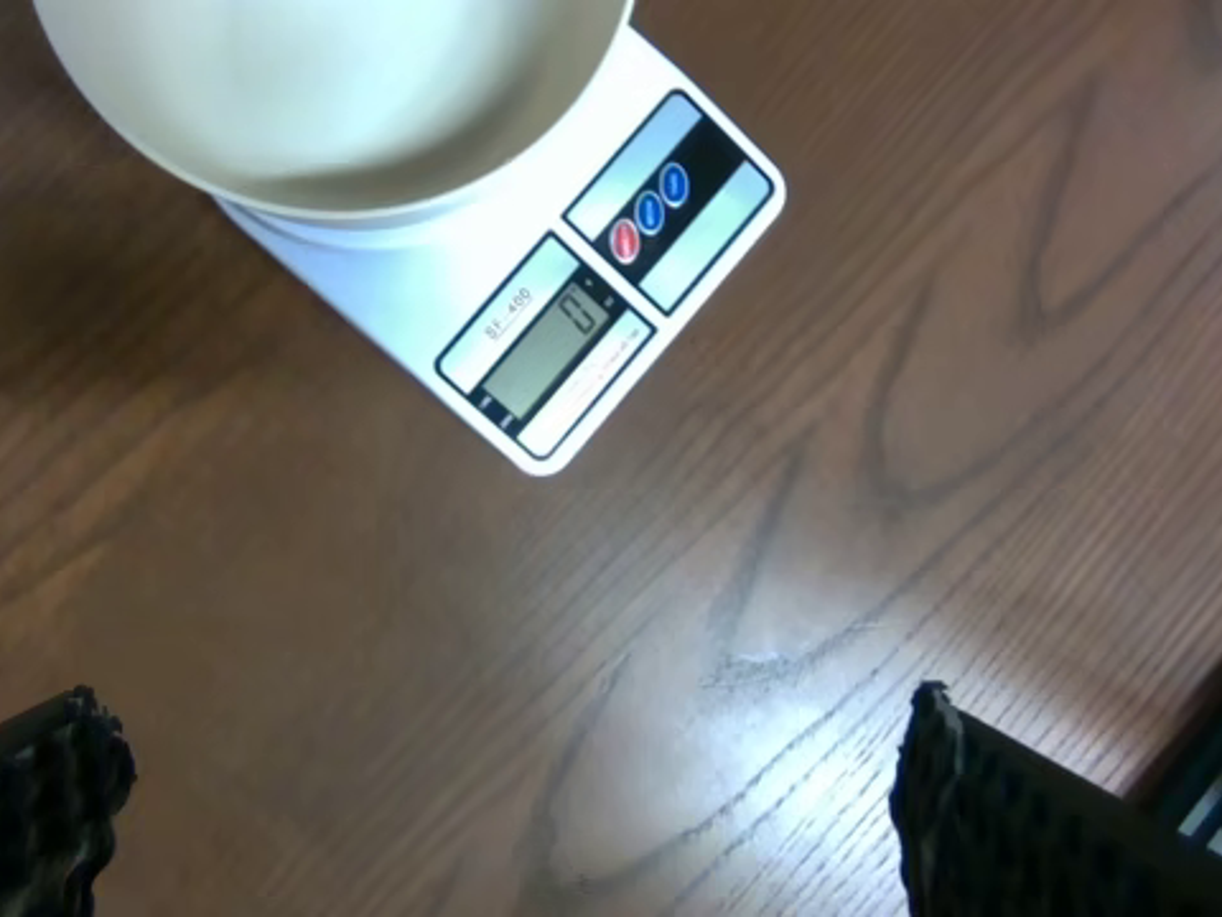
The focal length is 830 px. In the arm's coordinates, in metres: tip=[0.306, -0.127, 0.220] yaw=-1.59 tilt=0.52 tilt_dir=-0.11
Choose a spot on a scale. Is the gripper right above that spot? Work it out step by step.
Scale: pixel (525, 296)
Spot straight below the gripper: (486, 580)
Offset right in the image ≈ 0.013 m
Offset up in the image ≈ 0.105 m
Image right, in the arm's axes = (cos(yaw), sin(yaw)) = (cos(-1.59), sin(-1.59)) = (-0.019, -1.000)
Image up, in the arm's axes = (-sin(yaw), cos(yaw)) = (1.000, -0.019)
Move = offset right × image right + offset up × image up = 0.013 × (-0.019, -1.000) + 0.105 × (1.000, -0.019) = (0.105, -0.015) m
Target = tip + move = (0.306, -0.127) + (0.105, -0.015) = (0.411, -0.142) m
Length of the move = √(0.105² + (-0.015)²) = 0.106 m
Lined up (within 0.02 m)? 0.106 ≥ 0.02, so no
